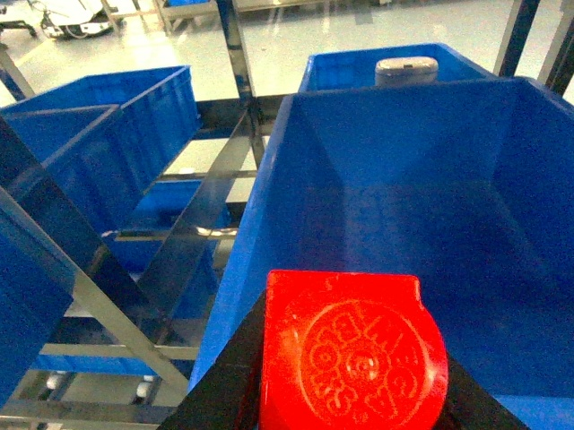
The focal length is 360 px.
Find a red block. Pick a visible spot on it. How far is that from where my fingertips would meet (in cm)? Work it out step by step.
Where the fingertips would meet: pixel (325, 303), depth ~ 10.1 cm
Red block: pixel (355, 353), depth ~ 6.4 cm
Forward = object depth - fingertip depth = 6.4 - 10.1 = -3.7 cm
Right of the fingertips ~ 0.2 cm
Down from the fingertips ~ 0.0 cm
Straight-line distance = sqrt(forward**2 + right**2 + down**2) = sqrt((-3.7)**2 + 0.2**2 + 0.0**2) = 3.7 cm
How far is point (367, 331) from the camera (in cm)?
6.5
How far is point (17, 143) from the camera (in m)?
0.26
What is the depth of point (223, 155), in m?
0.76
